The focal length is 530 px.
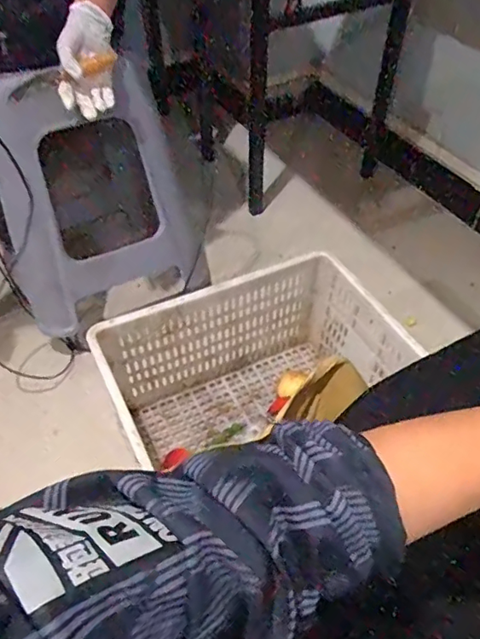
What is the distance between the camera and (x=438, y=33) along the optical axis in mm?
1316

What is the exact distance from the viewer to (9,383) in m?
1.091

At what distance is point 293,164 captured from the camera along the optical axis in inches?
62.09

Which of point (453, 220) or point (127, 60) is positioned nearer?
point (127, 60)

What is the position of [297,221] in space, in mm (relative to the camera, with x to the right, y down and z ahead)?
(159, -265, 1477)

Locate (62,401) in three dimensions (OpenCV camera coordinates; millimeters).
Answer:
(-374, 175, 1101)

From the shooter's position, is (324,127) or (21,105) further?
(324,127)

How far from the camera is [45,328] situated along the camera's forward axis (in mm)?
1098

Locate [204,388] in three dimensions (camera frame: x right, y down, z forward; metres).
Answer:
(-0.073, 0.141, 1.065)

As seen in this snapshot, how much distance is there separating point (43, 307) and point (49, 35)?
495 millimetres

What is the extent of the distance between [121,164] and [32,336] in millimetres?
400

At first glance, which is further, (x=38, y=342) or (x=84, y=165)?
(x=38, y=342)

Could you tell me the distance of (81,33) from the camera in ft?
2.664

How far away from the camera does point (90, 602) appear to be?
190 millimetres

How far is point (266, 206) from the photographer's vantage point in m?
1.497

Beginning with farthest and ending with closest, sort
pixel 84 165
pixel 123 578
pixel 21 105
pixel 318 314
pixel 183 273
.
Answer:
1. pixel 183 273
2. pixel 318 314
3. pixel 84 165
4. pixel 21 105
5. pixel 123 578

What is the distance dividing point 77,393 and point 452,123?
1.148 metres

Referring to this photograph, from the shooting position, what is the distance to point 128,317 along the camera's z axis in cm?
87.3

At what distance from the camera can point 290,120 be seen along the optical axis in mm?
1523

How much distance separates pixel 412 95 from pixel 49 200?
0.988m

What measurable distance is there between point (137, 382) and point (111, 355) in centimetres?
9.3

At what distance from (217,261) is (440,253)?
569 millimetres

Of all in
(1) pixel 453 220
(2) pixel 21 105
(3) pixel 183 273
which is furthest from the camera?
(1) pixel 453 220
